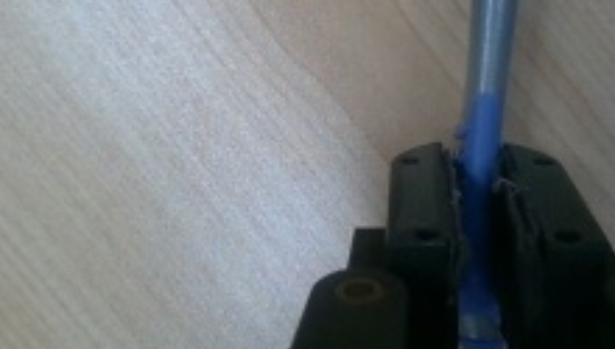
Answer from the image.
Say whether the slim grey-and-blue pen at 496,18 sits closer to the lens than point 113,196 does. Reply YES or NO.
YES

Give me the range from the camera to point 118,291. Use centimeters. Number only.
12.9

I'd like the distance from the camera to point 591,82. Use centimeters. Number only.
10.7

